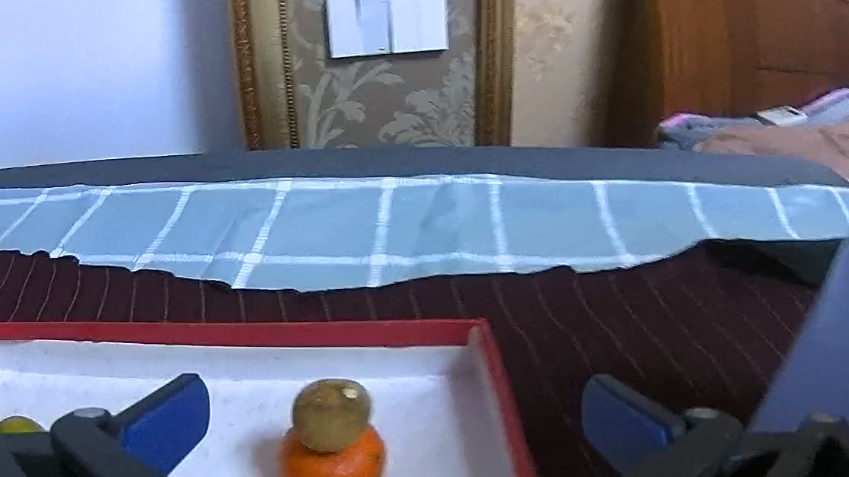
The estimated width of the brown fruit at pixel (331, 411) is 2.9 centimetres.
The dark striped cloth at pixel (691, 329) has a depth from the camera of 30.8 centimetres.
